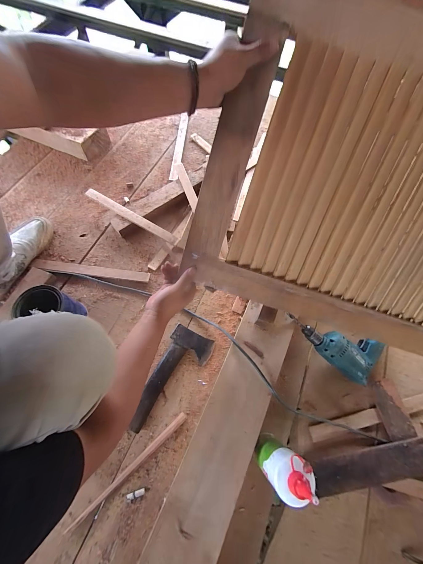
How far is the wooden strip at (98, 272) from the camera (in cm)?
67.0
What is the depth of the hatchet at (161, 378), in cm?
55.4
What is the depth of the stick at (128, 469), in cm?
49.2
